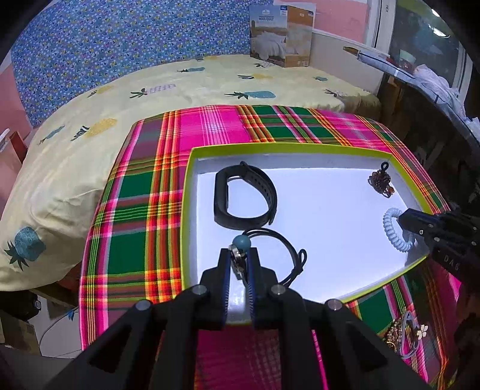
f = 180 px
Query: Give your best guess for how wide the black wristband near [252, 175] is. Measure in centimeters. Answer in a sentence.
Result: The physical width of the black wristband near [252, 175] comes out to 5.3 centimetres.
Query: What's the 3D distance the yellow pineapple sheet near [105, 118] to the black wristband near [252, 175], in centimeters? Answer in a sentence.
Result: The 3D distance between the yellow pineapple sheet near [105, 118] and the black wristband near [252, 175] comes to 59.7 centimetres.
